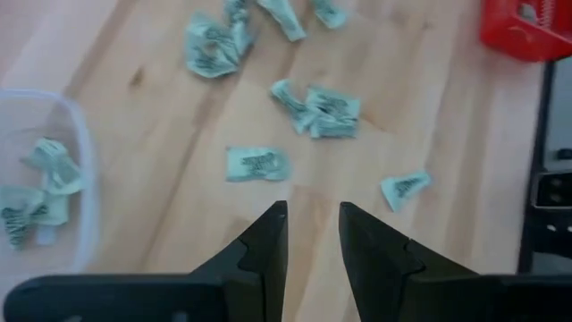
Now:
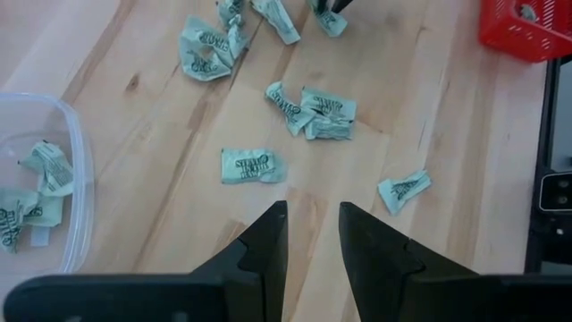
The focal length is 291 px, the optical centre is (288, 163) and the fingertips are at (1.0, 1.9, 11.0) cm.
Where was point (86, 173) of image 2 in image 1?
[93, 171]
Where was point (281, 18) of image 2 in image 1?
[286, 13]
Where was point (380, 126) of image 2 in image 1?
[382, 125]
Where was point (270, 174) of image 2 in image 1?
[275, 172]
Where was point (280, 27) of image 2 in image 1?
[284, 23]
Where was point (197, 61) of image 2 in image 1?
[202, 57]
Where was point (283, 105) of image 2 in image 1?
[288, 103]
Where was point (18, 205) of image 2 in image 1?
[24, 203]
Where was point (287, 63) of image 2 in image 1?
[292, 60]
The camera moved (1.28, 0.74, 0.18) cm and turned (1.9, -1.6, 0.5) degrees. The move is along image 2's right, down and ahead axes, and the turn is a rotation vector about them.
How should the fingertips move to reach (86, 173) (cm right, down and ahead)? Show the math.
Match in image 1: (93, 171)
Lens distortion: small, but the parallax is too slight for a reliable depth
Depth ≈ 23.5 cm
Right of the camera ≈ -16.6 cm
Down from the camera ≈ 0.9 cm
Offset = (right, down, depth) - fingertips = (-16.6, 0.9, 23.5) - (1.0, 1.9, 11.0) = (-17.6, -1.0, 12.5) cm
If I closed now, would that point be between the fingertips? no
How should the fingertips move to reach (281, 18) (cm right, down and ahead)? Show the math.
Match in image 1: (286, 13)
Lens distortion: small
Corrected for the turn = (286, 13) rotated by (-1.9, 1.6, -0.5) degrees = (293, 25)
Parallax in x = 293 - 281 = 12 px
Pixels from centre = 293 - 288 = 5 px
Depth = (focal length * move right - pixels from centre * move ahead) / parallax = (291 * 1.28 - 5 * 0.18) / 12 = (372.48 - 0.9) / 12 = 371.58 / 12 = 31.0 cm
Right of the camera ≈ -0.7 cm
Down from the camera ≈ -15.7 cm
Offset = (right, down, depth) - fingertips = (-0.7, -15.7, 31.0) - (1.0, 1.9, 11.0) = (-1.7, -17.6, 20.0) cm
If I closed now, would that point be between the fingertips? no
